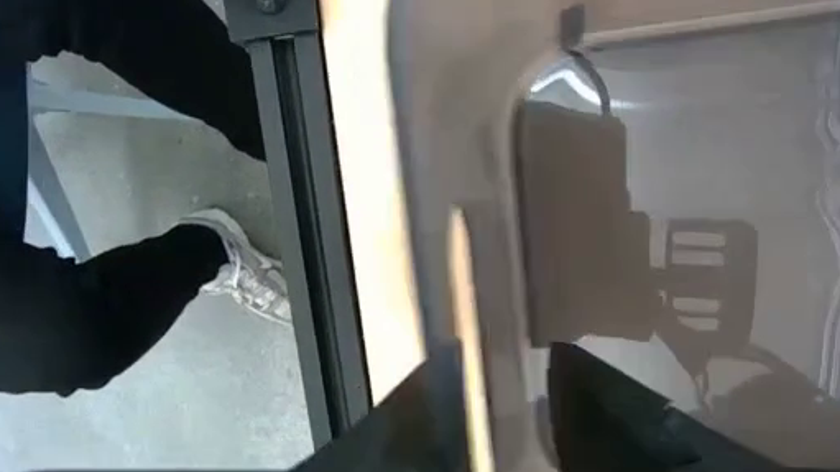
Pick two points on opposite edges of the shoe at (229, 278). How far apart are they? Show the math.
Physical size ≈ 10.1 cm
Edges: (215, 294), (255, 251)
Size in pixels = sqrt((255 - 215)^2 + (294 - 251)^2) = 59 px
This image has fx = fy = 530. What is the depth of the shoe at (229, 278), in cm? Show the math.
Depth = focal length * physical size / size in pixels = 530 * 10.1 / 59 = 90.7 cm
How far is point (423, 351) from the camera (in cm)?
15.3
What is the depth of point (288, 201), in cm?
15.3
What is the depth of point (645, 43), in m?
0.12
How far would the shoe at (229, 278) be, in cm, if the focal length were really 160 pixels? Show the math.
Depth = focal length * physical size / size in pixels = 160 * 10.1 / 59 = 27.4 cm
